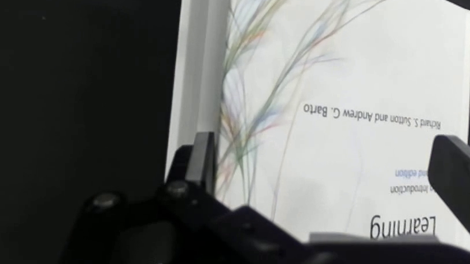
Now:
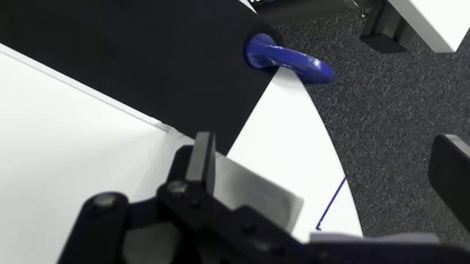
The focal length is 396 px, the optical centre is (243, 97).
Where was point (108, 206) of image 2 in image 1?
on the gripper
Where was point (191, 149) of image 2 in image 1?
on the gripper
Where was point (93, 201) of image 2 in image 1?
on the gripper
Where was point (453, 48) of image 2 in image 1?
out of view
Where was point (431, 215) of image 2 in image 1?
out of view
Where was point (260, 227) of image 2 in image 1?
on the gripper
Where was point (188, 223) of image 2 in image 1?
on the gripper
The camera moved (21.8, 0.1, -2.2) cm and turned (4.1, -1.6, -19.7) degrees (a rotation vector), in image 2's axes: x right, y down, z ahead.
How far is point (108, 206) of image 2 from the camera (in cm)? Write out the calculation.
In image 1: it moves with the camera, so can't triangulate
Depth by eye ≈ 10.6 cm
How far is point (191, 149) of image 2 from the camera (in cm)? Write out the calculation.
In image 1: it moves with the camera, so can't triangulate
Depth by eye ≈ 14.0 cm
